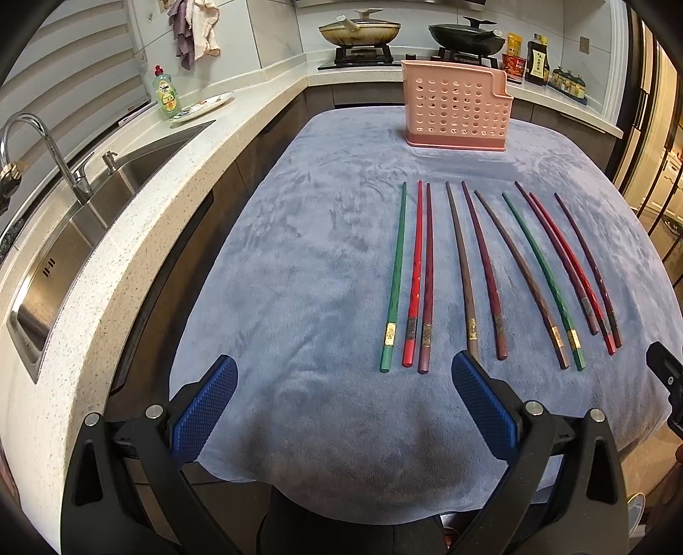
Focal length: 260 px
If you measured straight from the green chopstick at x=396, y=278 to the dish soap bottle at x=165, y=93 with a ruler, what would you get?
Just about 98.1 centimetres.

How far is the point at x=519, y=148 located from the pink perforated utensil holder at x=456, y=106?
About 16.7 centimetres, straight-line.

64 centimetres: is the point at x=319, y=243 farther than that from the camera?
no

